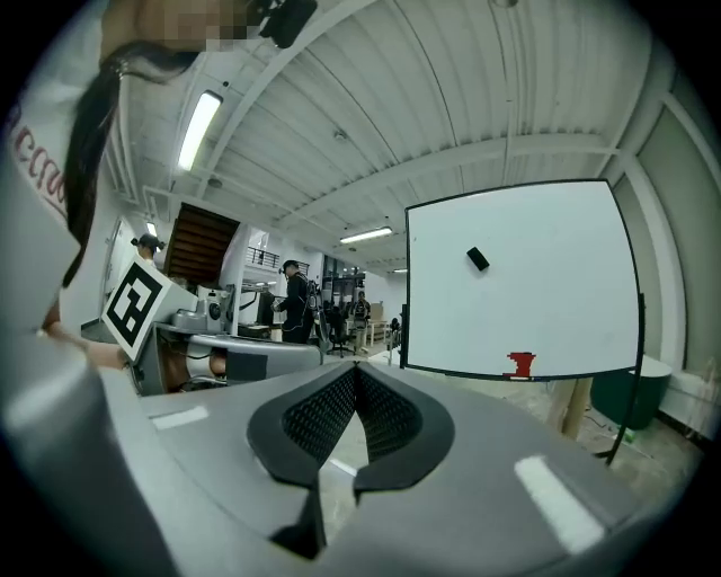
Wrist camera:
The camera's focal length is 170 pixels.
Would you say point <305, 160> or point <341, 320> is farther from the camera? Checking point <305, 160> against point <341, 320>, the farther from the camera turns out to be point <341, 320>.
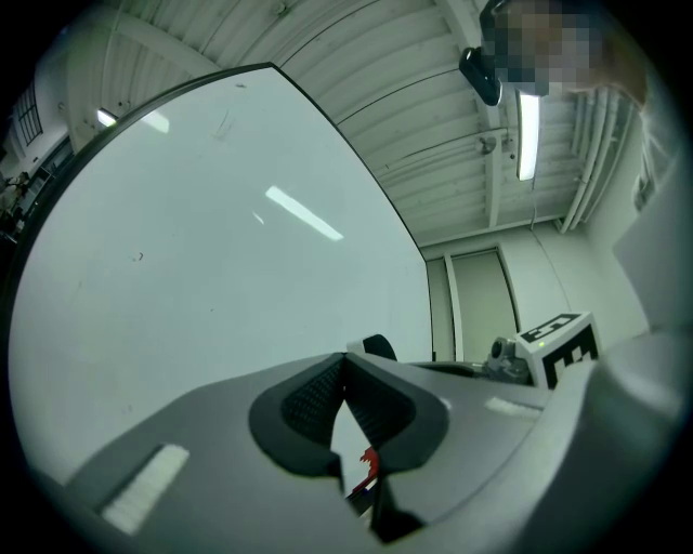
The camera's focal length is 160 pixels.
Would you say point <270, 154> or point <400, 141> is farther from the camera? Checking point <270, 154> against point <400, 141>, the farther from the camera turns out to be point <400, 141>.
